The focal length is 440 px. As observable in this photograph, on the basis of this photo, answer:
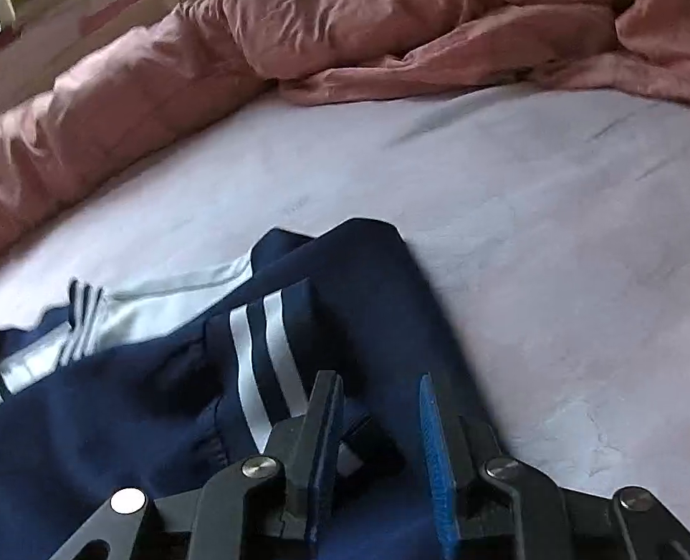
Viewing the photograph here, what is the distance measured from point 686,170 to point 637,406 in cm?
21.0

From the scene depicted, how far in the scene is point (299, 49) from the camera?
53.4cm

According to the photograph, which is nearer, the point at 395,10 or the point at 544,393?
the point at 544,393

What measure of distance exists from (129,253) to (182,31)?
0.447 metres

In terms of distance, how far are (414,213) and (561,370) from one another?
158mm

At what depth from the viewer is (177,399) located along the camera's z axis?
20.3 cm

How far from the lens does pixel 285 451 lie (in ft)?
0.285

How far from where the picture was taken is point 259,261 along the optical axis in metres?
0.267

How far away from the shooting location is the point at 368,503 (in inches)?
6.09

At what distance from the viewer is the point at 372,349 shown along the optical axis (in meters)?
0.197

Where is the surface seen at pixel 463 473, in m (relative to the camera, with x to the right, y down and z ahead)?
(0.021, 0.036, 0.073)

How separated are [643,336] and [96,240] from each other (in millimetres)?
514

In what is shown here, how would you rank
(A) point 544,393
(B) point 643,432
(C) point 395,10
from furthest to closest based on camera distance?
(C) point 395,10, (A) point 544,393, (B) point 643,432

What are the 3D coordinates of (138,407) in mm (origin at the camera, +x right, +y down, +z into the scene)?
(-108, 66, 205)

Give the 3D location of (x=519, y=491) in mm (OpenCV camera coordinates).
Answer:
(30, 38, 67)

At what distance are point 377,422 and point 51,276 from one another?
1.419ft

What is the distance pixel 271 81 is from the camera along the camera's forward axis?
66.3 centimetres

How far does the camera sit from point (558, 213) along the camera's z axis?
10.07 inches

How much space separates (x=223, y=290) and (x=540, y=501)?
10.02 inches

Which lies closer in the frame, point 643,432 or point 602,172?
point 643,432

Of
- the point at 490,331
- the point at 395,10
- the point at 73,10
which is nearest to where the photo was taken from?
the point at 490,331

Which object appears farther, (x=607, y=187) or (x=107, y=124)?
(x=107, y=124)

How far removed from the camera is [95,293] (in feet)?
1.027
